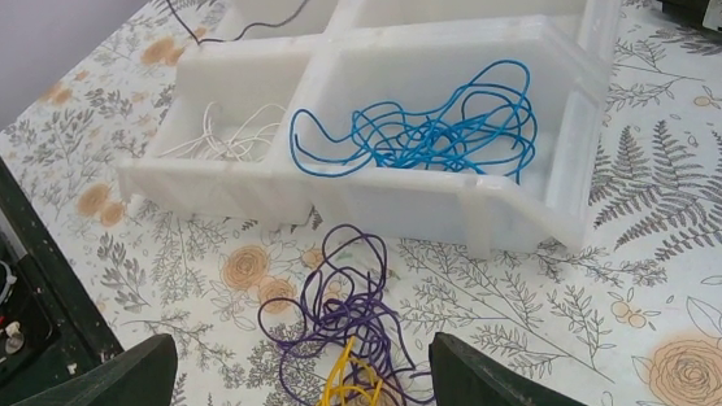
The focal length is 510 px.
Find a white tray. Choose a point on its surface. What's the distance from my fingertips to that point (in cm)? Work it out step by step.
Where the fingertips would meet: pixel (302, 346), depth ≈ 14.9 cm
White tray: pixel (403, 35), depth ≈ 33.8 cm
Forward = object depth - fingertip depth = 33.8 - 14.9 = 18.9 cm
Right of the fingertips ≈ 6.6 cm
Down from the fingertips ≈ -18.3 cm
Straight-line distance = √(forward² + right² + down²) = √(18.9² + 6.6² + (-18.3)²) = 27.1 cm
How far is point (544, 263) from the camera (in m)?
0.313
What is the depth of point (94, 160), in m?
0.546
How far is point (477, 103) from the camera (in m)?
0.347
